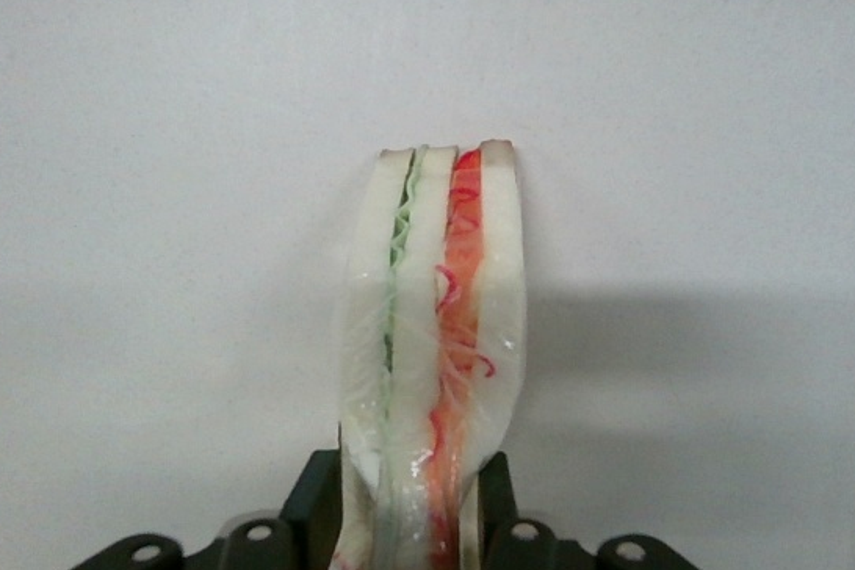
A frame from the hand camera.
Q: depth from camera for the sandwich @ (428, 371)
(Unit: cm) A rough figure will do. Tell me briefly.
A: Somewhere near 15 centimetres.
Q: Say whether I should move up or down, in my camera's view, to point at the sandwich @ (428, 371). Tell me briefly.
A: In the picture, up.
